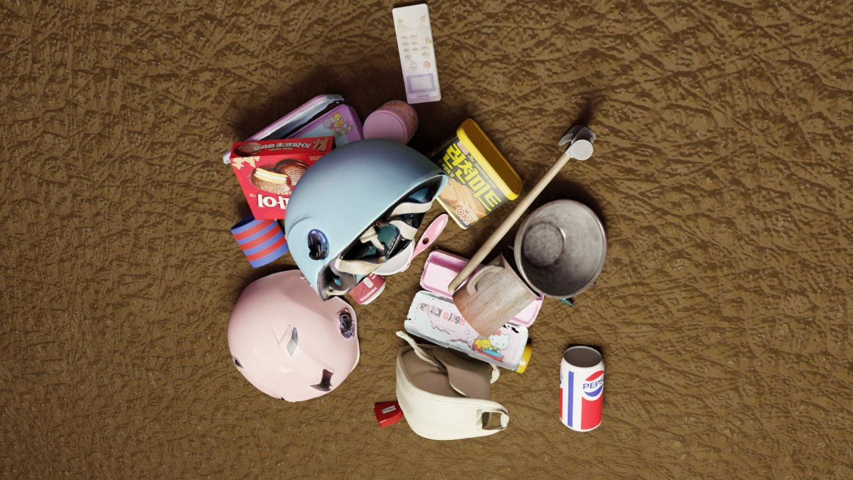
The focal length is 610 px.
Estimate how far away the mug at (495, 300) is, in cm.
92.2
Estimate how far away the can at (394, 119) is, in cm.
90.8
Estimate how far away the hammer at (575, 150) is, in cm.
89.6
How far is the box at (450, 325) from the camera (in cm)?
101.6
